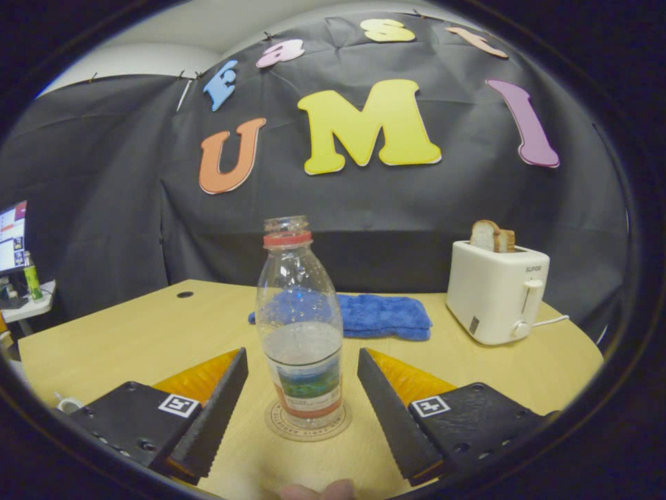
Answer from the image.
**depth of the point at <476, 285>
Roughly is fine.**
around 32 centimeters

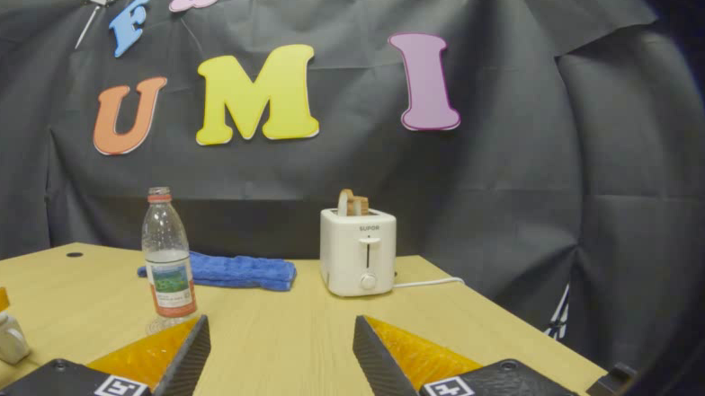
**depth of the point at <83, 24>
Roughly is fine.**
around 76 centimeters

